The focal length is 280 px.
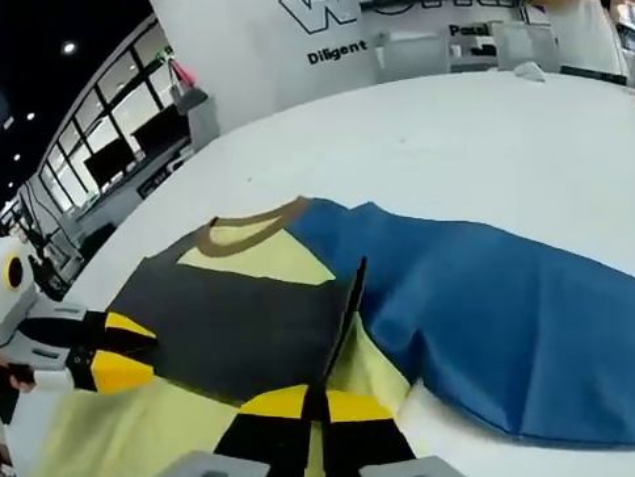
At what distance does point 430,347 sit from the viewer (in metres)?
0.11

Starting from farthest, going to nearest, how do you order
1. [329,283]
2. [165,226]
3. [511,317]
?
[165,226]
[329,283]
[511,317]

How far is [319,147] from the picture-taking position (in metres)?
0.42

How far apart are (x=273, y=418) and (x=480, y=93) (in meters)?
0.62

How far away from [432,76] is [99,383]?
38.04 inches

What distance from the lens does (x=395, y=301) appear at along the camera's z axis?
0.14 meters

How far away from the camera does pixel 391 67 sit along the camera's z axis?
1.49m

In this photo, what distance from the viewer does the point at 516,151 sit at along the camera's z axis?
23.7 centimetres

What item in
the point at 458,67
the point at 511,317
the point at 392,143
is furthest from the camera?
the point at 458,67

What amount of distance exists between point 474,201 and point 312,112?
0.60 meters

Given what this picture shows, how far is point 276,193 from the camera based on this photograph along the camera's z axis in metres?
0.34

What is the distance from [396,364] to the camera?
0.11m

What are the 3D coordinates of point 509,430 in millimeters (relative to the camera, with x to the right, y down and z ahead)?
(83, 79, 75)

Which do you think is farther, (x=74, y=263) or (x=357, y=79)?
(x=74, y=263)

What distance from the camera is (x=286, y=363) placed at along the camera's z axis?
0.14 m

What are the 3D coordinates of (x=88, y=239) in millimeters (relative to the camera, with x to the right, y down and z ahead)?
(-2188, -45, 1992)

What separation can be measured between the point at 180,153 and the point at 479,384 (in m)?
2.57

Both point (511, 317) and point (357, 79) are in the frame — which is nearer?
point (511, 317)

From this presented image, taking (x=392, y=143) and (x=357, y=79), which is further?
(x=357, y=79)

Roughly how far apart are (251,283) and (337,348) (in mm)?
104

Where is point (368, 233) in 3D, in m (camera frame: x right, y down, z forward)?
(0.038, -0.004, 0.204)

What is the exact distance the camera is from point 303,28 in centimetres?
193.1

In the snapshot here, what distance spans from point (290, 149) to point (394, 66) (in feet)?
4.85
